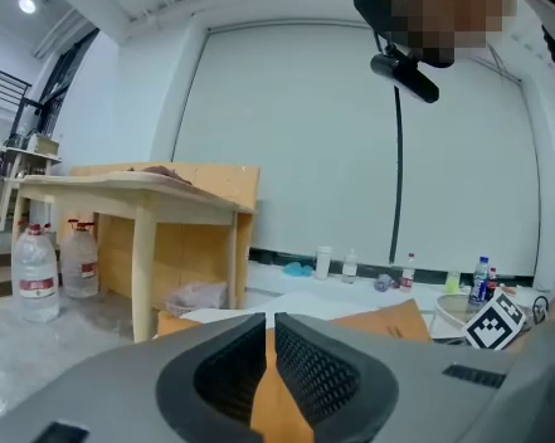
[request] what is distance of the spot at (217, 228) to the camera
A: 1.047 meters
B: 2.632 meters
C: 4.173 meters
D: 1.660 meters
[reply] A
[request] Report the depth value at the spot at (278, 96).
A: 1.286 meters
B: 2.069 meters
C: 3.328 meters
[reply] A
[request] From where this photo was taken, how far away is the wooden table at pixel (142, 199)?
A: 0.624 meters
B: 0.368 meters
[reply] B
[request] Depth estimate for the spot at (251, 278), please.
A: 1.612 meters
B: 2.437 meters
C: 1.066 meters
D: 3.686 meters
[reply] C
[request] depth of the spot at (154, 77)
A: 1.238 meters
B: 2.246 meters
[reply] A
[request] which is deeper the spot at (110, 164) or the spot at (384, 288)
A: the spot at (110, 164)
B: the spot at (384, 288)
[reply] A
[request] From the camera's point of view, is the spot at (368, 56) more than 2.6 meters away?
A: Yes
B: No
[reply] B
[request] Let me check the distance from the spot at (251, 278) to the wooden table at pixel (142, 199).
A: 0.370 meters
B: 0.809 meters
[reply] B
